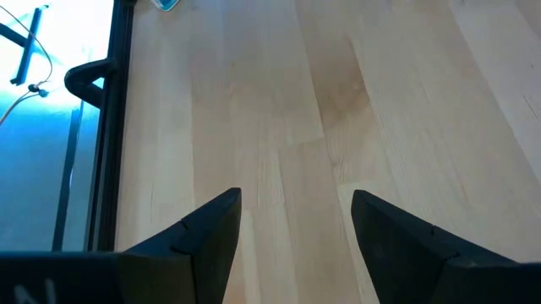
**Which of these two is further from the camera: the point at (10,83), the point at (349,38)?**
point at (10,83)

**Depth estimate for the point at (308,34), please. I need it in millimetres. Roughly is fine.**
301

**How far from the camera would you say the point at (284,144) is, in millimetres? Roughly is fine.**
267

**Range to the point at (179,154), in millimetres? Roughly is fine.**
302

